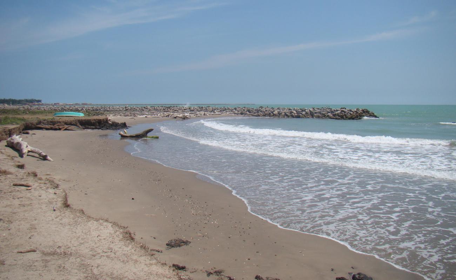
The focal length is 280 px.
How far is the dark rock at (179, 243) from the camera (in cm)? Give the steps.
Endpoints: (165, 244), (190, 242)
True size ≈ 36.0 cm
Size in the image = √((190 − 165)² + (244 − 242)²) = 25 px
Distance from the camera = focal length × true size / size in the image = 280 × 36.0 / 25 = 403.2 cm
